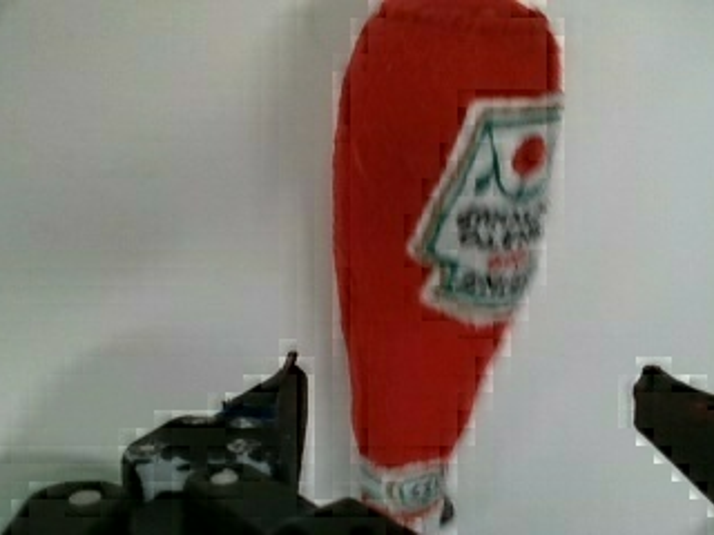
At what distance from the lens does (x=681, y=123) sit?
0.722 feet

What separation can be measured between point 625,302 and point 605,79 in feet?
0.231

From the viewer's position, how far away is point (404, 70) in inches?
6.73

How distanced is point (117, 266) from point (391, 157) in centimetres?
10.7

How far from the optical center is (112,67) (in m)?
0.220

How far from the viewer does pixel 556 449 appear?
21.4cm

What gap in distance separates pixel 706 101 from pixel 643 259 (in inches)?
2.11

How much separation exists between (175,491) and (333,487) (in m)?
0.116

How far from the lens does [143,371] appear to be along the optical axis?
0.224 m

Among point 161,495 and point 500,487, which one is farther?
point 500,487

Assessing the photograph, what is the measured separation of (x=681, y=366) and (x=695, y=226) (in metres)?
0.044

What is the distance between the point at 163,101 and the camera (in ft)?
0.729

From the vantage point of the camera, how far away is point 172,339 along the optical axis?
8.84 inches

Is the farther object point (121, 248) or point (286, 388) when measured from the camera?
point (121, 248)

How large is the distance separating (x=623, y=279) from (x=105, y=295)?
0.166 metres

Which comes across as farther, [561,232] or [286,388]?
[561,232]

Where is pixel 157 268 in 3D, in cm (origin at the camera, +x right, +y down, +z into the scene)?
(-6.6, 0.0, 22.7)

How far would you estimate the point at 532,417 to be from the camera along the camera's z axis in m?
0.215

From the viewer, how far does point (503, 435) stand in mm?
215

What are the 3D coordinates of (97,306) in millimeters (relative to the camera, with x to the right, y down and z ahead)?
(-86, 13, 226)

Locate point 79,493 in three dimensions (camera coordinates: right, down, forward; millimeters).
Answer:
(-39, 32, 96)
